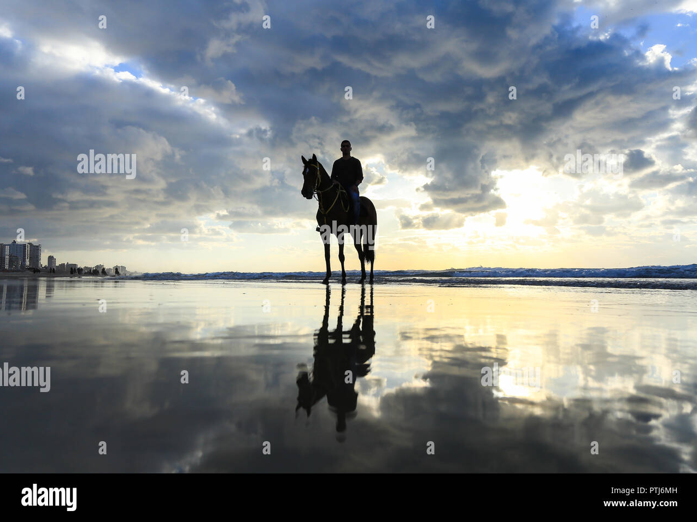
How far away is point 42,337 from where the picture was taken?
3.13 metres

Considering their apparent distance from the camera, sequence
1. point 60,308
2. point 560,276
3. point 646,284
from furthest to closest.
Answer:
1. point 560,276
2. point 646,284
3. point 60,308

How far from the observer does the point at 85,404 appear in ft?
5.33

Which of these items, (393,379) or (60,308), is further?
(60,308)

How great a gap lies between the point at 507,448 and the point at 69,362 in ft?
8.28

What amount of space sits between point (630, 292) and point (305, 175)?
9394 mm

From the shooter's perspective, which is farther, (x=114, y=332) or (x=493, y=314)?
(x=493, y=314)

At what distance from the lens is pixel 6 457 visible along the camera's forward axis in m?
1.18

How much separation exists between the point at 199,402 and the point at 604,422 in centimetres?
173

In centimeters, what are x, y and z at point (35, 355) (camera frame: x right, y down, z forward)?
(-214, 64, 252)

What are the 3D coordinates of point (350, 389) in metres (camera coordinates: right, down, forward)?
(0.01, 0.65, 1.87)

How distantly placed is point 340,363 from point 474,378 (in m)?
0.82

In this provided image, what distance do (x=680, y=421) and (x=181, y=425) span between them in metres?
2.04

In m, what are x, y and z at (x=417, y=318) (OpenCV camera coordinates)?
(0.88, 0.73, 4.70)

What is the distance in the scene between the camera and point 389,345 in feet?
9.65

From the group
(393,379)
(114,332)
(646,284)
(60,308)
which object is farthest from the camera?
(646,284)

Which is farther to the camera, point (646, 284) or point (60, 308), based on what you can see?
point (646, 284)

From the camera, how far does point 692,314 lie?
5156mm

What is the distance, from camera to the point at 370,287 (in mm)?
11881

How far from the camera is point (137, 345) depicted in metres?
2.84

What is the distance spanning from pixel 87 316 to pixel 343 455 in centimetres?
463

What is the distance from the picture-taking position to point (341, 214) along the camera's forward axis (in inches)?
477

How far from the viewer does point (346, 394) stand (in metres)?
1.80
